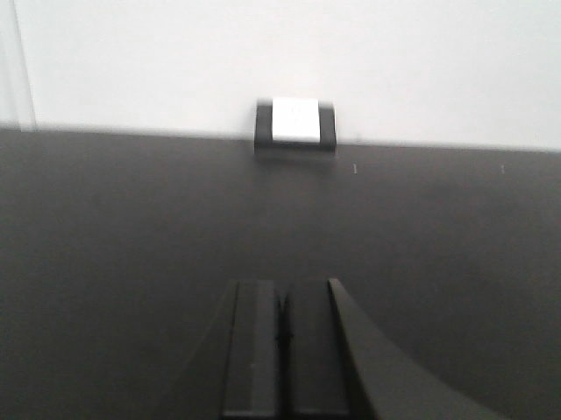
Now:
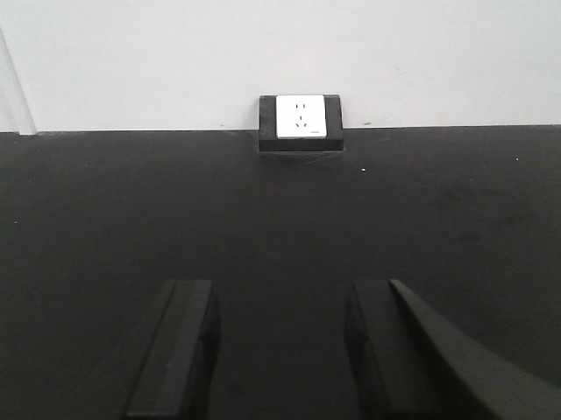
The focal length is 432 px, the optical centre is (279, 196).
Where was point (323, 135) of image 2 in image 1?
[317, 140]
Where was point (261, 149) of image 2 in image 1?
[257, 151]
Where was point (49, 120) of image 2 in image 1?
[50, 116]
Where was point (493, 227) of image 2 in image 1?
[483, 212]
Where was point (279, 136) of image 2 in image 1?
[274, 138]
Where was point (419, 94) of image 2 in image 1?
[408, 109]
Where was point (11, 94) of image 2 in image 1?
[17, 88]
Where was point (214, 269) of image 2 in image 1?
[203, 230]
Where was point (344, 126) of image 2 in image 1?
[337, 134]
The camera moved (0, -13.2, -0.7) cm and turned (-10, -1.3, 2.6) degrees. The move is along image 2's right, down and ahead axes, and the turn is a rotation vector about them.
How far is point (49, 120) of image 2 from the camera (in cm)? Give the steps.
Match in image 1: (50, 116)
Lens distortion: small
Corrected for the turn = (50, 116) rotated by (10, 1.3, -2.6) degrees = (47, 47)
Disparity in y = 47 - 120 = -73 px
Pixels from centre = 47 - 196 = -149 px
Depth = (focal length * move down - pixels from centre * move ahead) / disparity = (432 * (-13.2) - (-149) * (-0.7)) / (-73) = (-5702.4 - 104.3) / (-73) = -5806.7 / (-73) = 79.5 cm
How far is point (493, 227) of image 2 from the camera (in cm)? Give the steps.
Match in image 1: (483, 212)
Lens distortion: small
Corrected for the turn = (483, 212) rotated by (10, 1.3, -2.6) degrees = (496, 126)
Disparity in y = 126 - 227 = -101 px
Pixels from centre = 126 - 196 = -70 px
Depth = (focal length * move down - pixels from centre * move ahead) / disparity = (432 * (-13.2) - (-70) * (-0.7)) / (-101) = (-5702.4 - 49) / (-101) = -5751.4 / (-101) = 56.9 cm
